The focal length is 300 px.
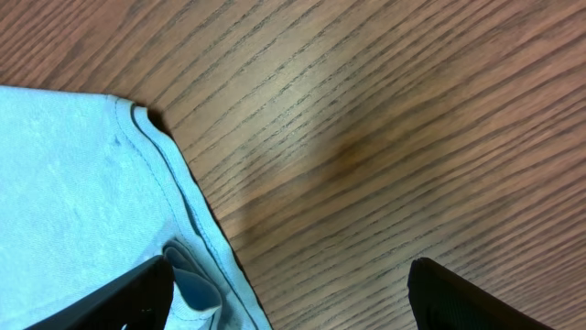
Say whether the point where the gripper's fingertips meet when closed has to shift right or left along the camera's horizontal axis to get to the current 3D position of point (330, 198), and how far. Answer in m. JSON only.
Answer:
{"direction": "right", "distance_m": 0.021}

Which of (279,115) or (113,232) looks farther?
(113,232)

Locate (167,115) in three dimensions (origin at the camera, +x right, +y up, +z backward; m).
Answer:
(-0.066, 0.026, -0.158)

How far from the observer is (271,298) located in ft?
0.547

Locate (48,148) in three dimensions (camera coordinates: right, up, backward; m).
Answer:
(-0.138, 0.009, -0.168)

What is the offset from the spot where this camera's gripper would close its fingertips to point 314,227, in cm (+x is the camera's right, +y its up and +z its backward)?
(1.3, 0.1, -6.3)

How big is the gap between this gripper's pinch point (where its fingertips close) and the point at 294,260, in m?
0.069

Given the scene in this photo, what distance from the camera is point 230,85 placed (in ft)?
0.498

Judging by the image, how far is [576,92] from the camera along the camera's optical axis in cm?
13.4

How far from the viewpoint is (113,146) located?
0.164 meters

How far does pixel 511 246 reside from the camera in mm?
147

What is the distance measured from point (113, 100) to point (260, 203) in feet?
0.319

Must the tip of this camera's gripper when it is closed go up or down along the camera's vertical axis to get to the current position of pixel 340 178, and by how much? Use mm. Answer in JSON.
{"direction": "up", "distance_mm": 27}

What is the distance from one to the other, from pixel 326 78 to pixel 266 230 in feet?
0.279

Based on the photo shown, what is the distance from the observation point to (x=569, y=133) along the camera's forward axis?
13.7cm

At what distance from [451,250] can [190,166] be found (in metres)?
0.143

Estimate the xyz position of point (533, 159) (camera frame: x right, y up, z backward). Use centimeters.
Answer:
(11.6, 0.2, -14.0)

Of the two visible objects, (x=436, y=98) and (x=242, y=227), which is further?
(x=242, y=227)

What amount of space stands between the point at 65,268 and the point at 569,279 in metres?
0.278

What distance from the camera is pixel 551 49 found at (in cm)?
13.3

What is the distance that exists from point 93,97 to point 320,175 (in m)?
0.130

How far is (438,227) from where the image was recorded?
0.493ft

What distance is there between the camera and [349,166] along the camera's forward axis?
151 millimetres

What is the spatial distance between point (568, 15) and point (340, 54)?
0.328 ft
